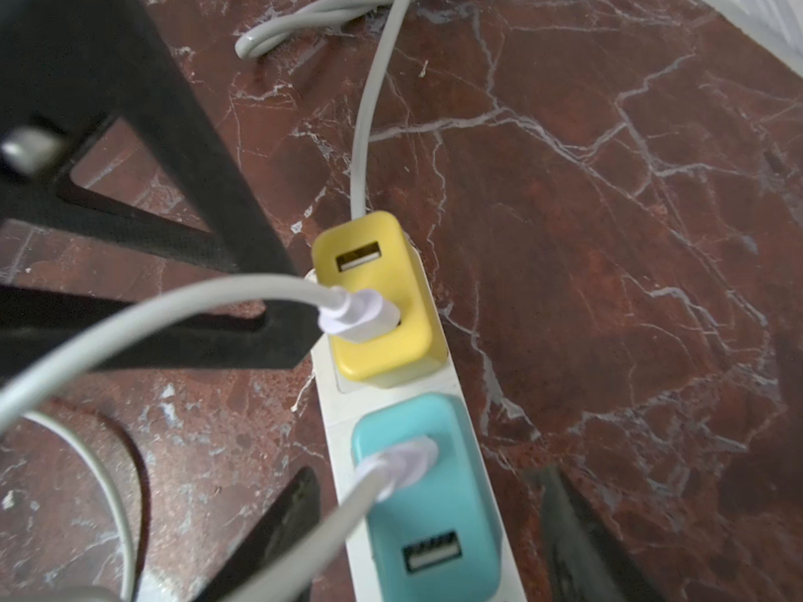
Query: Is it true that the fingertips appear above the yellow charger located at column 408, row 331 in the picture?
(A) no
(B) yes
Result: (A)
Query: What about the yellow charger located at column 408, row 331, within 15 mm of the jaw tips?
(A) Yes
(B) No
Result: (B)
